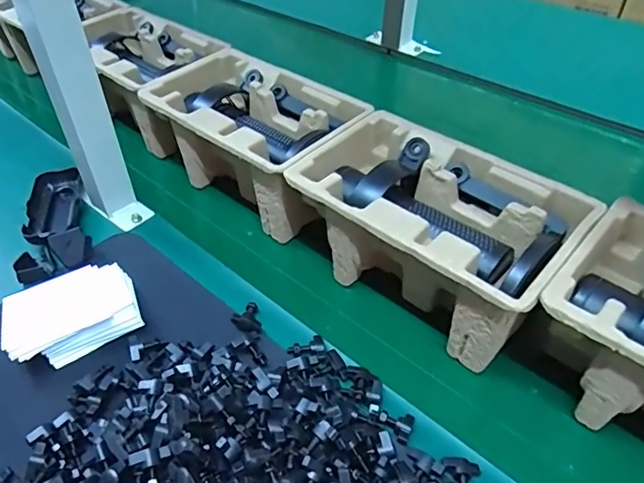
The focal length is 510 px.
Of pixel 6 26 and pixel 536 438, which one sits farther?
pixel 6 26

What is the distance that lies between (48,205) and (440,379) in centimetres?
46.1

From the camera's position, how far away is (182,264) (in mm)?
507

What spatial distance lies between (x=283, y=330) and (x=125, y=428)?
15.4 centimetres

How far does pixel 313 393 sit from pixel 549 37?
0.85 meters

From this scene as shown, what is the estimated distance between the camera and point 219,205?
592mm

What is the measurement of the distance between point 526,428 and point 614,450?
59 mm

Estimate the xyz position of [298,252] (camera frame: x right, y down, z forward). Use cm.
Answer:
(-2.5, 1.2, 53.4)

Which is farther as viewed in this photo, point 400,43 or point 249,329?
point 400,43

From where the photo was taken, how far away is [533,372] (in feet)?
1.45

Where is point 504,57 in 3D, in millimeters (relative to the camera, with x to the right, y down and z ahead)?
(335, -340, 978)

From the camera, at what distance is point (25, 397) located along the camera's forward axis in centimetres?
42.0

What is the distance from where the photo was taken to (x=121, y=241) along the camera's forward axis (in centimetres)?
53.3

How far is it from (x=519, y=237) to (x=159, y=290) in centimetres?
32.6

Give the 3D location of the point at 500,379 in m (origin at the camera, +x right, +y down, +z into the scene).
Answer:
(0.145, 0.114, 0.434)

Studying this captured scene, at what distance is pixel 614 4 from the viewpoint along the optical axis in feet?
4.65

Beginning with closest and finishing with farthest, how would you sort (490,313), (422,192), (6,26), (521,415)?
(490,313) < (521,415) < (422,192) < (6,26)

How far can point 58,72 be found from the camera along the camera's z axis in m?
0.48

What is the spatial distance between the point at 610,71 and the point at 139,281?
0.92 m

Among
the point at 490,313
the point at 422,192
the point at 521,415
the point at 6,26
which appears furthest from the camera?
the point at 6,26

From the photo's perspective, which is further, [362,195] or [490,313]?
[362,195]

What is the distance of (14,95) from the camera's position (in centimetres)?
83.3

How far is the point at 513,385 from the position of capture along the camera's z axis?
431 mm
